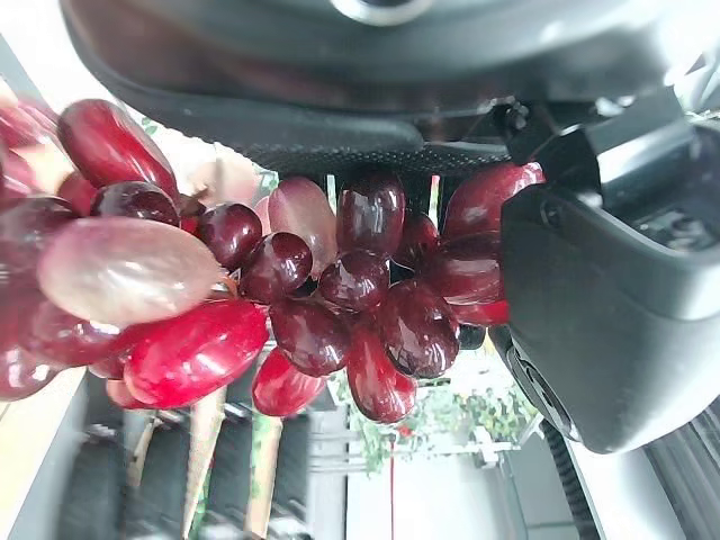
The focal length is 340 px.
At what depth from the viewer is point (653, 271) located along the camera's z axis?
49mm

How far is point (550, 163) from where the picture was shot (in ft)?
0.192

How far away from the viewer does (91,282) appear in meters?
0.073

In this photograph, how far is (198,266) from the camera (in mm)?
80

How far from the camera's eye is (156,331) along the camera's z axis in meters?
0.079

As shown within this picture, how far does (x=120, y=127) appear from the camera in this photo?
0.095 m

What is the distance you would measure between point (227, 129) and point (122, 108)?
8.0 centimetres

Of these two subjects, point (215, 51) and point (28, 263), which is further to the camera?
point (28, 263)

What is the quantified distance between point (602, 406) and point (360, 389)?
0.187ft

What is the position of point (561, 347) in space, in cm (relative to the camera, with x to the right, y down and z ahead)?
(3.7, 1.3, 6.9)

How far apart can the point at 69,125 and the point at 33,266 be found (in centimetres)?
4.2

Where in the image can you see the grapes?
(282, 305)

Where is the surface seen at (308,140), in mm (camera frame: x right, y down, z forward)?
(-13, -26, 62)

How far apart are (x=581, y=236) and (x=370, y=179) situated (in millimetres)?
50

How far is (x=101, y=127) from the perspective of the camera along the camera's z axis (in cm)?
9.2

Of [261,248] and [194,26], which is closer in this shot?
[194,26]

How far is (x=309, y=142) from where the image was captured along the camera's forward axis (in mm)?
62
